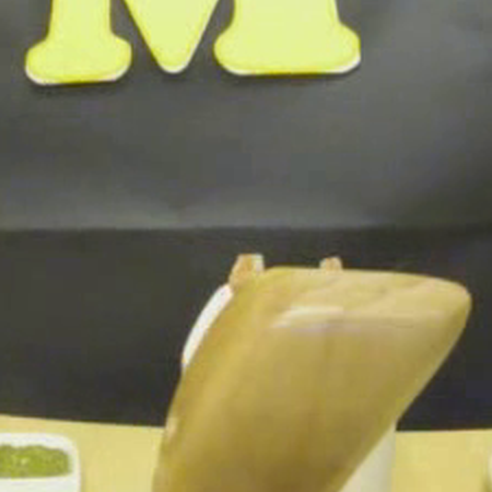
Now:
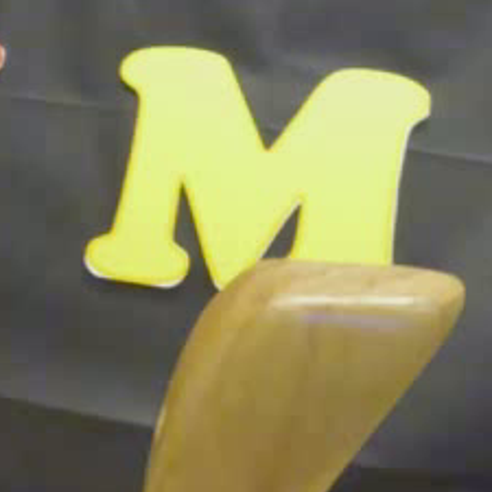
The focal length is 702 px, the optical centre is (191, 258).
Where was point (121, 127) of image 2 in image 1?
out of view
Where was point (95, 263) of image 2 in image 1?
[37, 71]
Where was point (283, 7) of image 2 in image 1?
out of view
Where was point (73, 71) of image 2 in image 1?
out of view
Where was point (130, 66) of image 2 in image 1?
out of view
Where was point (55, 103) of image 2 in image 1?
out of view
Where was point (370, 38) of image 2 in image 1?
out of view
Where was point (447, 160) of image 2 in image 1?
out of view
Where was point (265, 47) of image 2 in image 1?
out of view
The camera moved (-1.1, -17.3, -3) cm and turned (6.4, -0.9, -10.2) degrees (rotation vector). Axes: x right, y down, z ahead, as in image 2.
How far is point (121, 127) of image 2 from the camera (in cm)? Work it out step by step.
Same point in image 1: out of view, so can't triangulate
Depth ≈ 78.8 cm
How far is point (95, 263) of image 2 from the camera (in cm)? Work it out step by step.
Same point in image 1: (37, 71)
Lens distortion: too large to triangulate
Depth ≈ 78.0 cm
